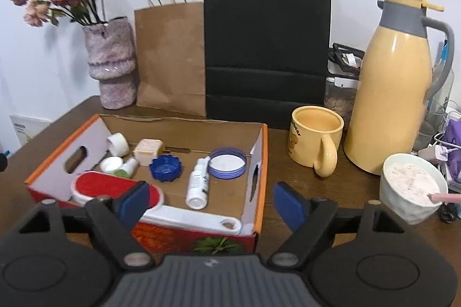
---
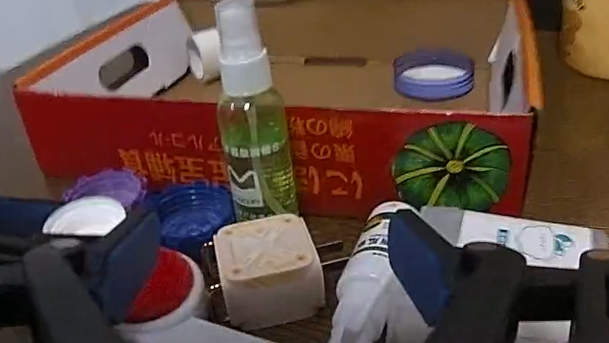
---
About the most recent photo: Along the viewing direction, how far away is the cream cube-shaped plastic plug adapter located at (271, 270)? 220 mm
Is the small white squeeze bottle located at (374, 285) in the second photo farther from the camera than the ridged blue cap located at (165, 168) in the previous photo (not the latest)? No
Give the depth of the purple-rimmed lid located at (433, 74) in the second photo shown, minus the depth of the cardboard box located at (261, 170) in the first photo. 109 mm
